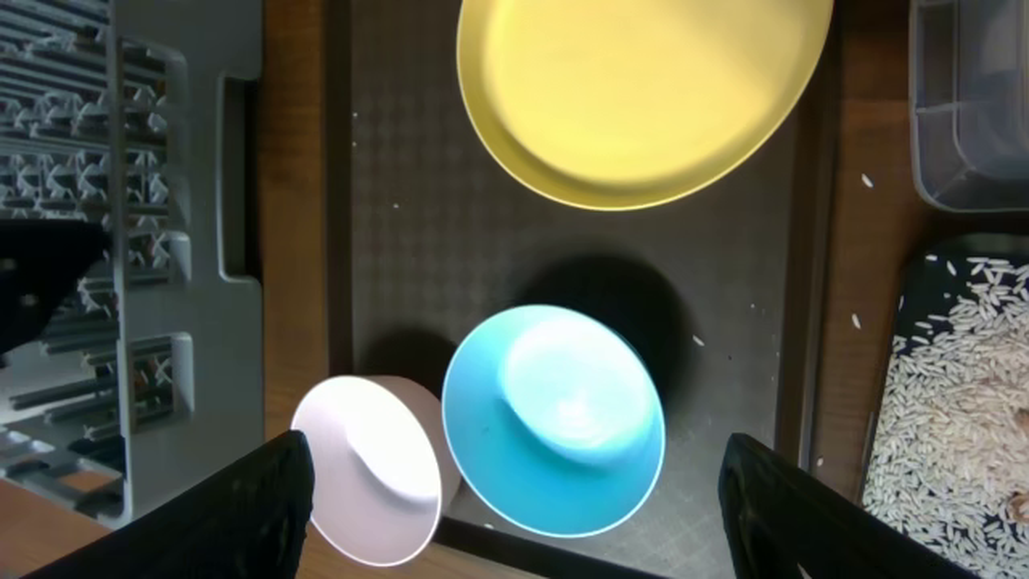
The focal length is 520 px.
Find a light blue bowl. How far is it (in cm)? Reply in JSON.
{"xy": [552, 404], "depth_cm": 31.0}
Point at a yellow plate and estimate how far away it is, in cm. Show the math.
Pixel: (631, 94)
Opposite edges: (467, 105), (793, 105)
Apparent size = 793 - 467 = 326 px
Actual size ≈ 16.8 cm
Distance from the camera = focal length * actual size / apparent size = 520 * 16.8 / 326 = 26.8 cm
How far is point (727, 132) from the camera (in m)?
0.256
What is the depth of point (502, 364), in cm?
31.3
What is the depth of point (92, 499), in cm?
37.4
